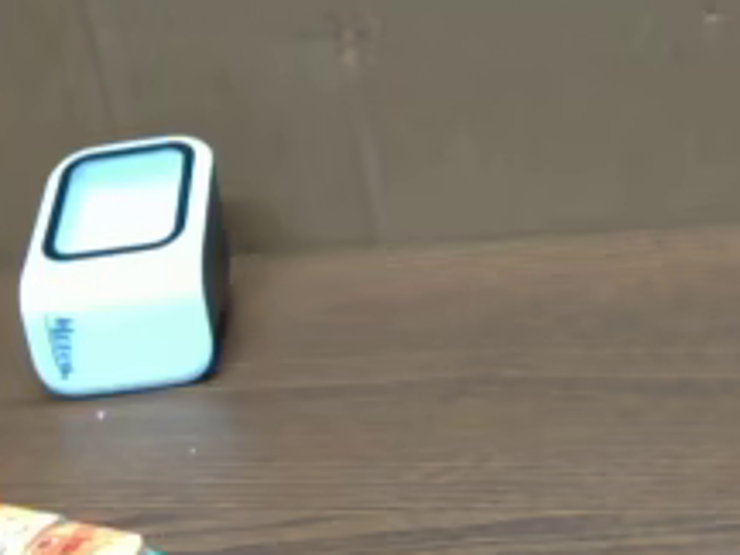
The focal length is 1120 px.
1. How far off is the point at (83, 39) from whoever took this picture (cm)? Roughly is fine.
64
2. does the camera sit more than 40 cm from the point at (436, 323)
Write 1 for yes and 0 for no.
1
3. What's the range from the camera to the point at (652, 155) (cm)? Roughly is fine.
60
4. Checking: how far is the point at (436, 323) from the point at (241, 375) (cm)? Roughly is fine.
10
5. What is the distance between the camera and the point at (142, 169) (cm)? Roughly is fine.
58
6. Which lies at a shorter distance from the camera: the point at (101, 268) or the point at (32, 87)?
point at (101, 268)
